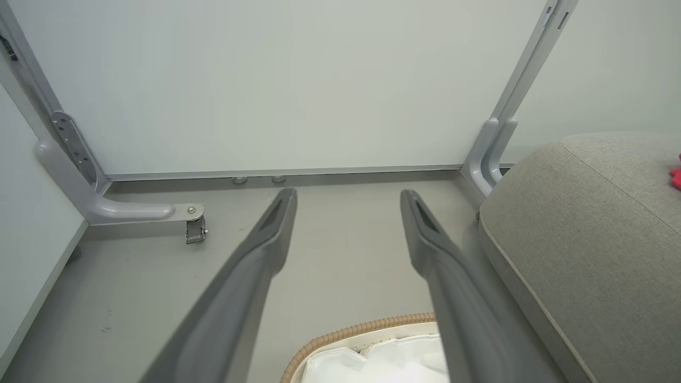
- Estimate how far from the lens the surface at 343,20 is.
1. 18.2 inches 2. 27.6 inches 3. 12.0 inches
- 1
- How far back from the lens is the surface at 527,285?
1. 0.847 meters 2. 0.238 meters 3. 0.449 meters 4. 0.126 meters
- 3
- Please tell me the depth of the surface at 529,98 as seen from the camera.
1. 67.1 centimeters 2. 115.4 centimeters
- 1
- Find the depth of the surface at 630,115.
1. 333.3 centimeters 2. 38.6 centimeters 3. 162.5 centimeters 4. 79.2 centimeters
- 4
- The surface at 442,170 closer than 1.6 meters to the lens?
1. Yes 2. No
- 1
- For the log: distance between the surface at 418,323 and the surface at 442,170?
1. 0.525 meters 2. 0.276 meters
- 1
